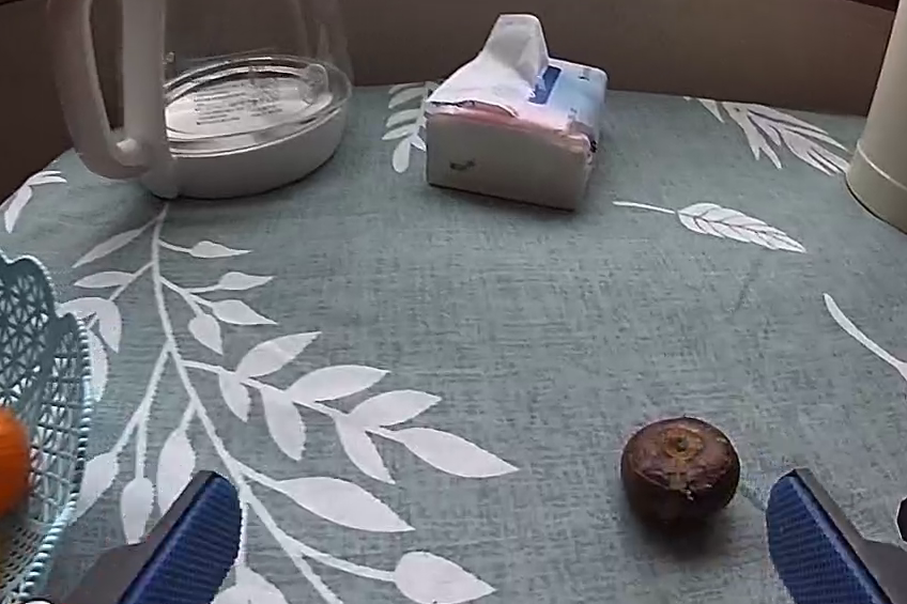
Exceeds 62 mm in width: the tissue pack located at [513, 122]? Yes.
Guess how far the tissue pack located at [513, 122] is from the lens. Estimated at 352 mm.
Camera distance of the dark brown round fruit located at [679, 469]? The depth is 199 mm.
